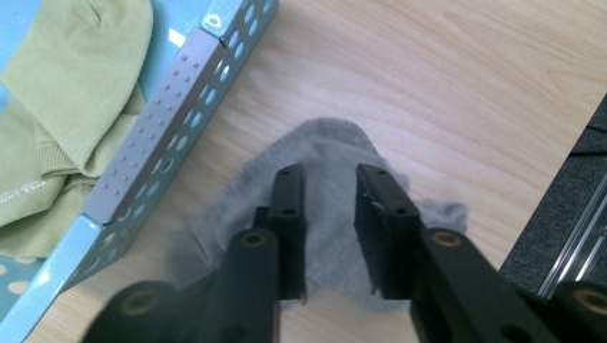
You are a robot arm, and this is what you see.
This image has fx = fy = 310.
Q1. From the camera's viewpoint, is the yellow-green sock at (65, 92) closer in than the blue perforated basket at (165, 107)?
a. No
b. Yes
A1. a.

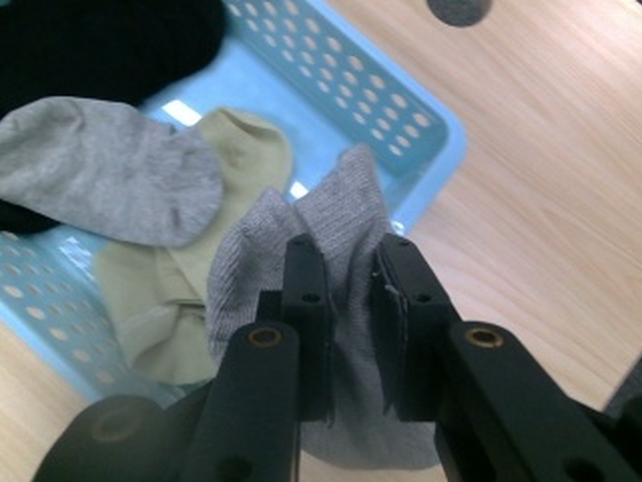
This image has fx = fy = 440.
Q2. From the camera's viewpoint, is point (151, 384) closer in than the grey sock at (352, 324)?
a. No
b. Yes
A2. a.

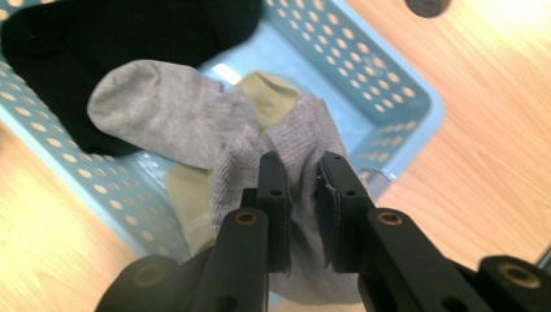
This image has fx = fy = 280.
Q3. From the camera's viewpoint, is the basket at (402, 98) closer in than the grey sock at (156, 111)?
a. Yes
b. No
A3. a.

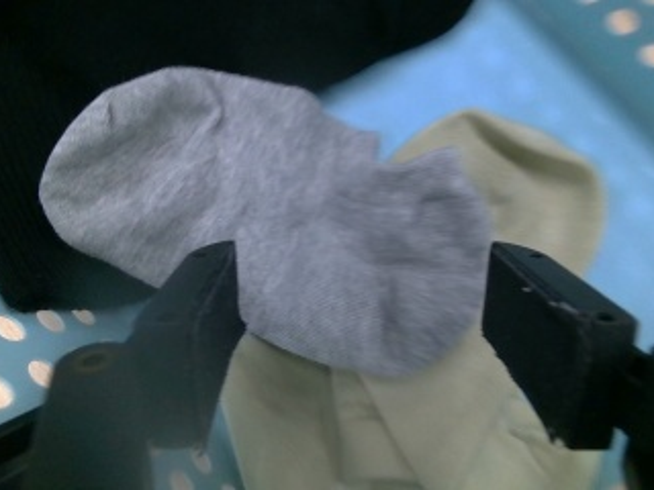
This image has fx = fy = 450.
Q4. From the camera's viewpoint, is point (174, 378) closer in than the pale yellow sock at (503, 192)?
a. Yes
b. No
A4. a.

